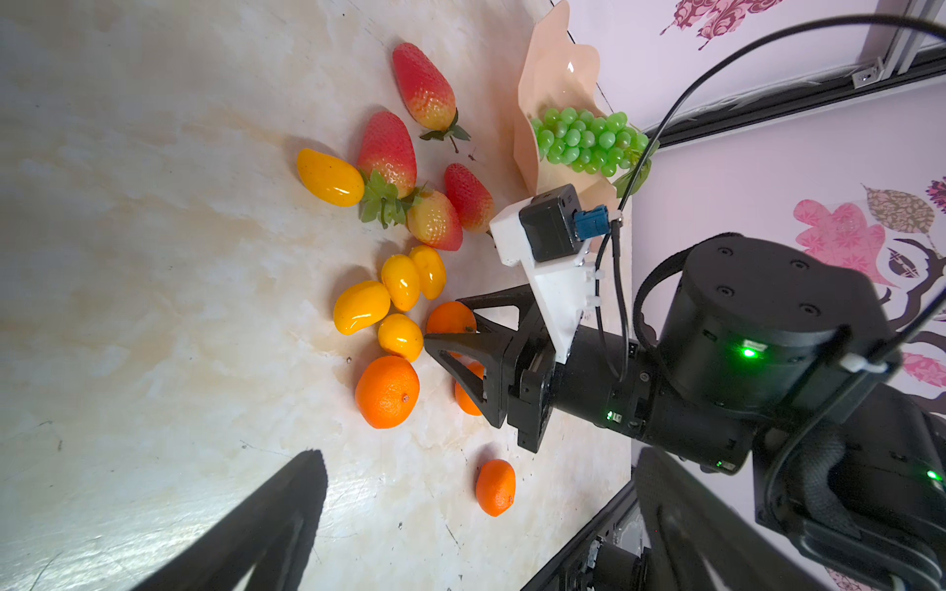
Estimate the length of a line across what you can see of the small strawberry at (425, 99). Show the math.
Real span ≈ 3.6 cm
Opposite edges: (408, 108), (451, 88)
Span in the image = √((451 − 408)² + (108 − 88)²) = 47 px
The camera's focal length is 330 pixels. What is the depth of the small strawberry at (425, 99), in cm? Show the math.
Depth = focal length × real span ÷ span in the image = 330 × 3.6 ÷ 47 = 25.3 cm
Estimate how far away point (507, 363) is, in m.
0.196
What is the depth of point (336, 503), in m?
0.203
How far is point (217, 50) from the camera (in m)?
0.164
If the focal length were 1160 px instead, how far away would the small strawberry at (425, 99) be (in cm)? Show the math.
Depth = focal length × real span ÷ span in the image = 1160 × 3.6 ÷ 47 = 88.9 cm
